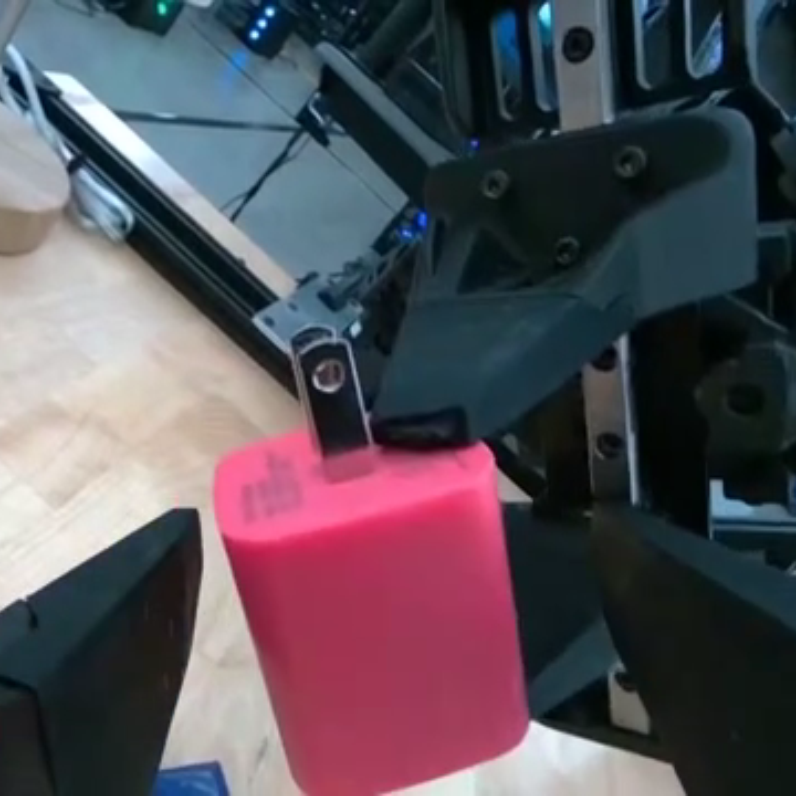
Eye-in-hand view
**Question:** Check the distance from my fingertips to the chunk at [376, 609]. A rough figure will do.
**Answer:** Estimated at 3 centimeters.

